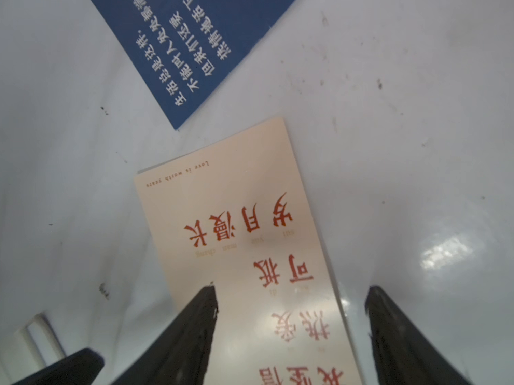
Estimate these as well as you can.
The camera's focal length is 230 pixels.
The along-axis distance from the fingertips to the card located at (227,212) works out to 3 cm.
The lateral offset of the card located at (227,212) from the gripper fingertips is 3 cm to the left.
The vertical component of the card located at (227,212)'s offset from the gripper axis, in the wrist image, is 2 cm up.
